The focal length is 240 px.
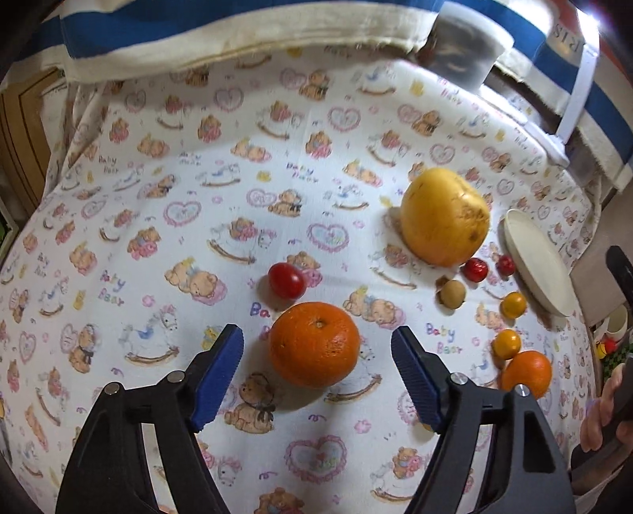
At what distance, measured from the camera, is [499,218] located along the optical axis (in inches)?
11.82

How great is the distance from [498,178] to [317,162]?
265mm

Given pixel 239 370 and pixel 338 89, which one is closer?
pixel 239 370

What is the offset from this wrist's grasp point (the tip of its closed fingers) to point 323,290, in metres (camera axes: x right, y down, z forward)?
(0.006, -0.016, 0.042)

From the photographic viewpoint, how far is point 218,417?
110 millimetres

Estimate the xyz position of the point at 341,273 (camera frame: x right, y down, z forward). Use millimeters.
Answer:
(20, 7, 184)

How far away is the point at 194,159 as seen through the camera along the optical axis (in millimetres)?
233

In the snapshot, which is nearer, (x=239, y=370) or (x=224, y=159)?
(x=239, y=370)

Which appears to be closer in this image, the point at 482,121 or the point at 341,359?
the point at 341,359

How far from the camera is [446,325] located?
17.6 cm

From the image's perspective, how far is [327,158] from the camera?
26.2 cm

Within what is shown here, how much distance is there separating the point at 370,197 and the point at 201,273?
0.18 metres

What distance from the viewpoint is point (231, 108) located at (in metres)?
0.22

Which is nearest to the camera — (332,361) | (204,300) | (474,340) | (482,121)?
(332,361)

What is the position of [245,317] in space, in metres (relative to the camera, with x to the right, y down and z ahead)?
(-0.045, 0.035, 0.150)

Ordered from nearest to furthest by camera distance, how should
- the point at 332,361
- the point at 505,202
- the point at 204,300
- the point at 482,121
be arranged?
the point at 332,361 → the point at 204,300 → the point at 482,121 → the point at 505,202

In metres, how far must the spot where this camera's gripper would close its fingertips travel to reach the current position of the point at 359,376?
0.05

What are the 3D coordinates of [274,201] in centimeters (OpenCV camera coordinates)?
(-3.7, -5.7, 21.5)

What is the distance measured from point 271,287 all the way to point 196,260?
0.06 meters

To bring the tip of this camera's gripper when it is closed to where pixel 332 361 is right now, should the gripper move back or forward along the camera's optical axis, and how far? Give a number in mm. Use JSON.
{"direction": "back", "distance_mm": 21}

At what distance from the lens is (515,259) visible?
0.23m

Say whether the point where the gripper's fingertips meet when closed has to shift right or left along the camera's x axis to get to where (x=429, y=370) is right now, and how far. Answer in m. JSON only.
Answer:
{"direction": "right", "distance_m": 0.042}

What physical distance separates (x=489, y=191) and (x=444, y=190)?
205mm

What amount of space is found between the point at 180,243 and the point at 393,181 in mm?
240

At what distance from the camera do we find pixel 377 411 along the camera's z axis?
13.0 cm

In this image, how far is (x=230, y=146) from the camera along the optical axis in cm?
24.6

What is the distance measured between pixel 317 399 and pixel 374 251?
0.13 m
